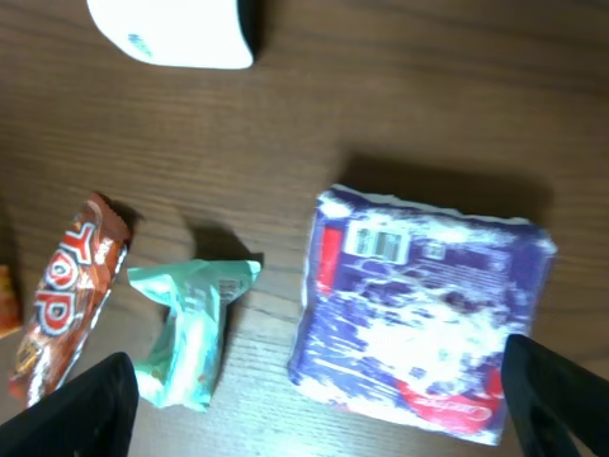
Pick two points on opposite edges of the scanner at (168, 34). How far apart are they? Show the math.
Physical span ≈ 9.9 cm
Edge pixels: (104, 34), (264, 34)
Span in the image = 264 - 104 = 160 px
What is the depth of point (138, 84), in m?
0.293
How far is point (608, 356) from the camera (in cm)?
26.8
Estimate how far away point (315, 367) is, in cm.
23.9
